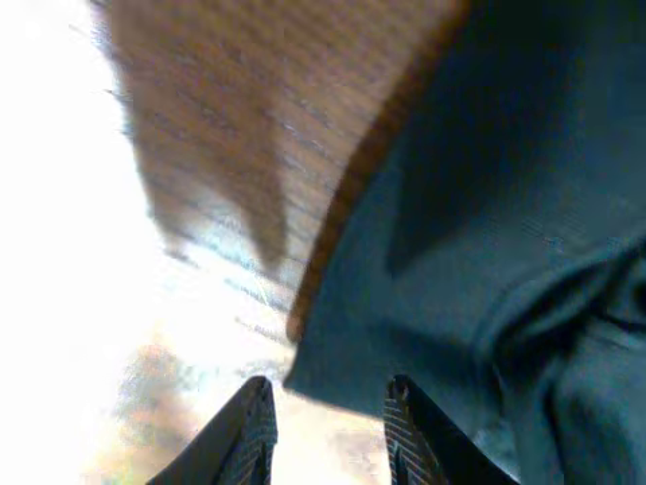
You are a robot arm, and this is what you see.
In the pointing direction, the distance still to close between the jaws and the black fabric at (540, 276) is 3.8cm.
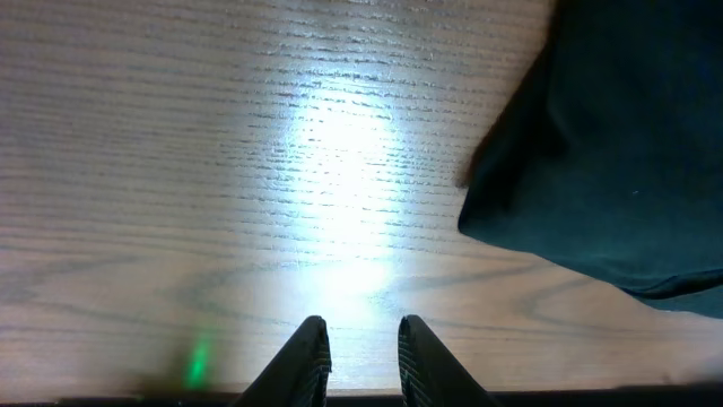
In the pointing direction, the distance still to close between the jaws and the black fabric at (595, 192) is 6.1cm.
